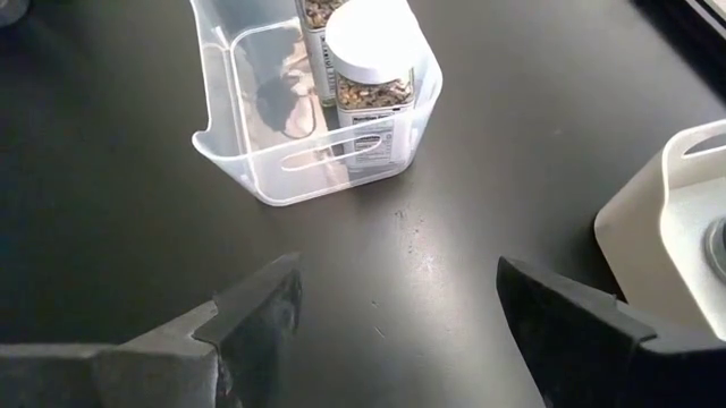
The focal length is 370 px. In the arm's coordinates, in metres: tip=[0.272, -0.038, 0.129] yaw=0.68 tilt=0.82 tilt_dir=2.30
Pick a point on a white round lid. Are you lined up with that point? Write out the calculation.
White round lid: pixel (371, 28)
Going straight down, the gripper lands at: (392, 330)
Error right in the picture: about -0.009 m
Error up in the picture: about 0.119 m
Picture right, in the arm's axes = (cos(yaw), sin(yaw)) = (cos(0.68), sin(0.68)) = (0.778, 0.629)
Picture up, in the arm's axes = (-sin(yaw), cos(yaw)) = (-0.629, 0.778)
Move = error right * picture right + error up * picture up = -0.009 * (0.778, 0.629) + 0.119 * (-0.629, 0.778) = (-0.082, 0.087) m
Goal = tip + move = (0.272, -0.038) + (-0.082, 0.087) = (0.190, 0.049) m
Length of the move = sqrt((-0.082)^2 + 0.087^2) = 0.120 m
Lined up (within 0.02 m)? 0.120 >= 0.02, so no
